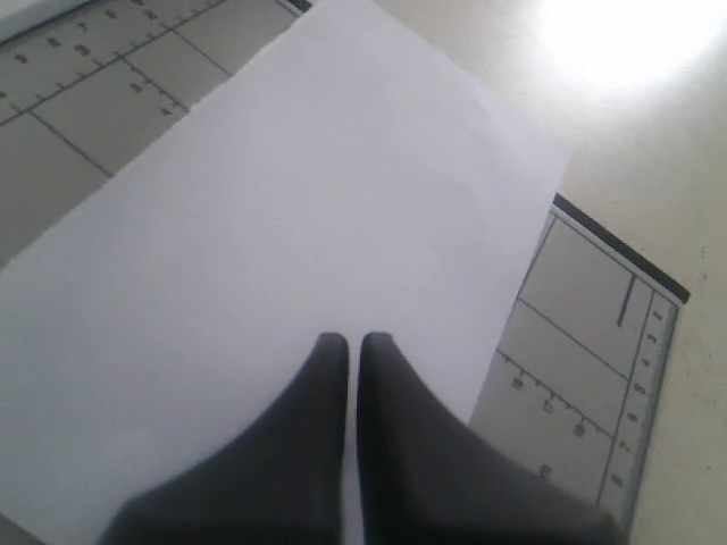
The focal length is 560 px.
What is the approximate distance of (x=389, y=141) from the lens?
0.182m

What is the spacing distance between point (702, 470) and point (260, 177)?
0.186 m

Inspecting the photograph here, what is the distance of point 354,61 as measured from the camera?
195 mm

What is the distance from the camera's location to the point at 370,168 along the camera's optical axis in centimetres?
17.4

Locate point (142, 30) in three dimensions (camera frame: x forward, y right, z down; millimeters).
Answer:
(165, -64, -63)

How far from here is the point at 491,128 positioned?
0.204m

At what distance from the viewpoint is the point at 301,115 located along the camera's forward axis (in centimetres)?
17.4

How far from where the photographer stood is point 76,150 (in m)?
0.140

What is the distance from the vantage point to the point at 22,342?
0.378 ft

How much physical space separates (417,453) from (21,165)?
116 millimetres

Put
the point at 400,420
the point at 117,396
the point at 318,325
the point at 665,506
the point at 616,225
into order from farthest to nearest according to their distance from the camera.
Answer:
the point at 616,225 > the point at 665,506 > the point at 318,325 > the point at 117,396 > the point at 400,420

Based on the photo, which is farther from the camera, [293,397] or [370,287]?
[370,287]

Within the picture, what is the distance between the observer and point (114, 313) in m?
0.124

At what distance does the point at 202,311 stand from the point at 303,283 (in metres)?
0.027

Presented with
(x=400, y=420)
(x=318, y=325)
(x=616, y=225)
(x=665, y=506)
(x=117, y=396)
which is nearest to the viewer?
(x=400, y=420)

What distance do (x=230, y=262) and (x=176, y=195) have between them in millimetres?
23

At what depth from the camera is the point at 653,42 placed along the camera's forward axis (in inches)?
13.82

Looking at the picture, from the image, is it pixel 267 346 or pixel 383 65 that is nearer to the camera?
pixel 267 346

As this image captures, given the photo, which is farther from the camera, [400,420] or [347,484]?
[347,484]

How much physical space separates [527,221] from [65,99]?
140 millimetres

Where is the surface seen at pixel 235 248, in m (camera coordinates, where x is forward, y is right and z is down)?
(0.143, -0.032, 0.000)

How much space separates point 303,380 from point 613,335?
0.382ft

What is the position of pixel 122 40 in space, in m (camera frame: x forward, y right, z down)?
(0.160, -0.068, -0.059)
